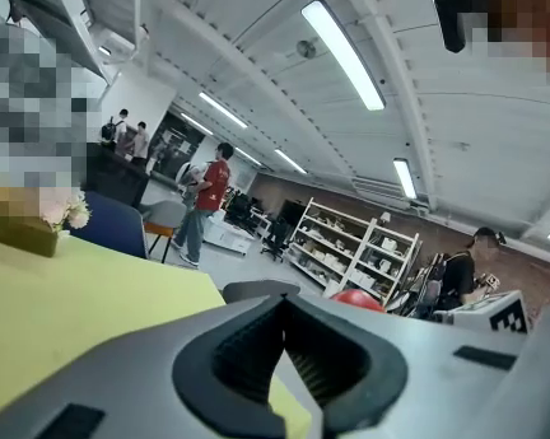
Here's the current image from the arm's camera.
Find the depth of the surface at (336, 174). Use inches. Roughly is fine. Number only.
188
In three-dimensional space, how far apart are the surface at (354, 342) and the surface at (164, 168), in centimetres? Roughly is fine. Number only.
563
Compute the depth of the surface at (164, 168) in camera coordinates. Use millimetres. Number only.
4636
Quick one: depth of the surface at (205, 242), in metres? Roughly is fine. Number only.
3.55
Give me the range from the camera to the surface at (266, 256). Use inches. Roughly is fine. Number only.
190
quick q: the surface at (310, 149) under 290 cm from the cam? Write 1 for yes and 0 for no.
0
